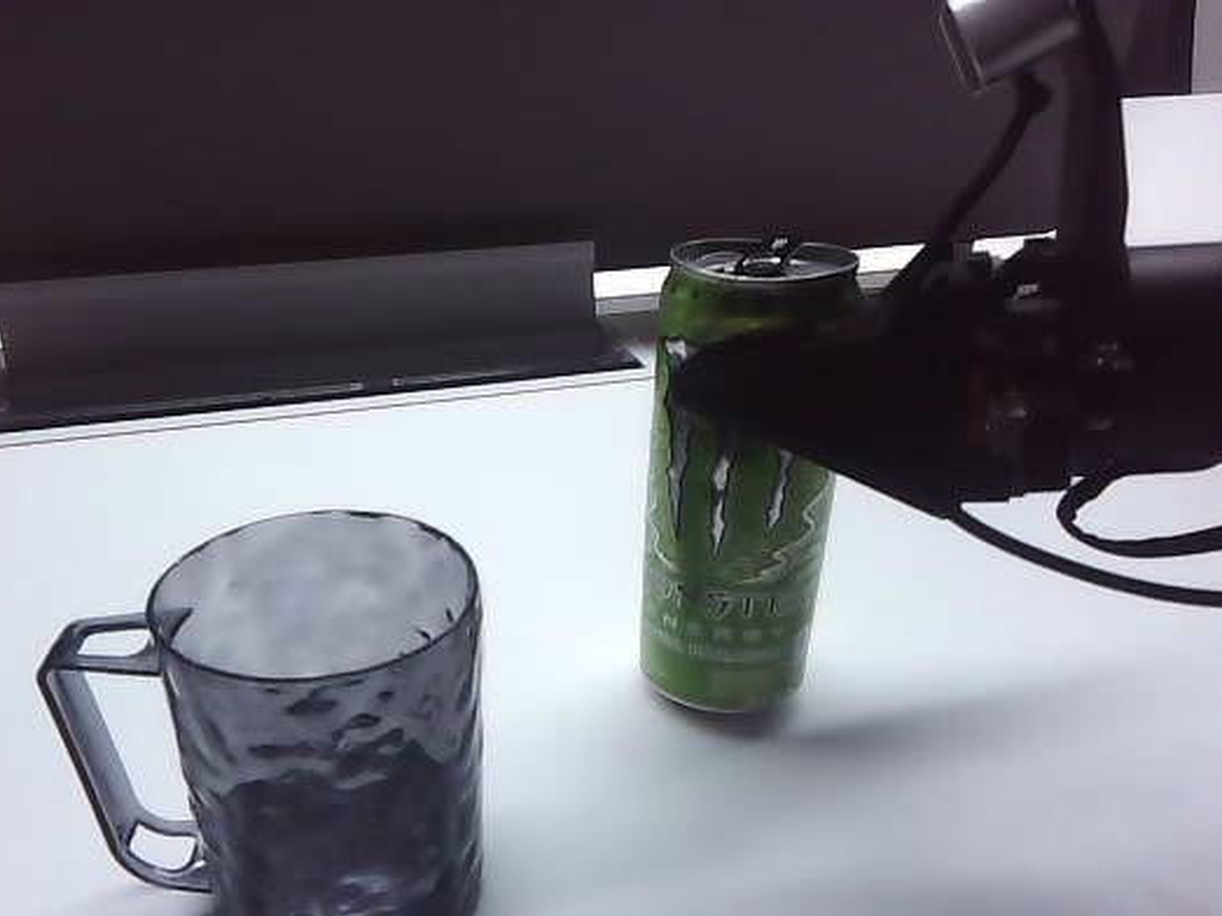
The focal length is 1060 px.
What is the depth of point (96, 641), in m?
0.254
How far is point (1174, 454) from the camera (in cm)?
26.3
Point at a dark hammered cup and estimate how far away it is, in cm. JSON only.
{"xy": [328, 711], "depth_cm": 22.3}
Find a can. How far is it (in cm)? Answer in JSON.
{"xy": [730, 576], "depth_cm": 32.5}
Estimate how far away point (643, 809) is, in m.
0.322
